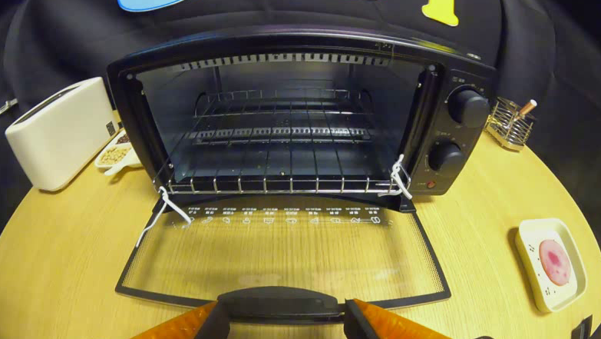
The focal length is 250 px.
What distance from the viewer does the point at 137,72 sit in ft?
0.508

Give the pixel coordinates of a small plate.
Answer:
(529,257)

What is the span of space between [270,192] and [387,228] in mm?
131

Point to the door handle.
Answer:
[281, 302]

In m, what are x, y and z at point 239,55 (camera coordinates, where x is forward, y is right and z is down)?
(0.157, -0.040, -0.094)

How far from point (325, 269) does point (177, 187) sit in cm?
17.4

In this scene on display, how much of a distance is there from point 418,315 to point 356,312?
0.112m

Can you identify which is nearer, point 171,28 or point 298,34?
point 298,34

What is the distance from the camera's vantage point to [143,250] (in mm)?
222

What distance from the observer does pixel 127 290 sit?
0.180 meters

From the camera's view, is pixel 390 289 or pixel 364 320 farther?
pixel 390 289

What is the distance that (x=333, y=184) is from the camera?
0.778 ft

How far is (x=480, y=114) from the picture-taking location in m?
0.176

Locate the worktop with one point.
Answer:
[47,279]

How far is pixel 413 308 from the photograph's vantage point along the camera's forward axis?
180mm

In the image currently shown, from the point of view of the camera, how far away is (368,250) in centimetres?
23.1

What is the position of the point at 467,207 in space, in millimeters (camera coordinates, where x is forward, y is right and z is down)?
(282, 227, 48)

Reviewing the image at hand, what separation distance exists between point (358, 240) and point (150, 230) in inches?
9.16

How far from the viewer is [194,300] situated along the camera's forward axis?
0.181m

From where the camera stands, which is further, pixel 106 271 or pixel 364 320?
pixel 106 271
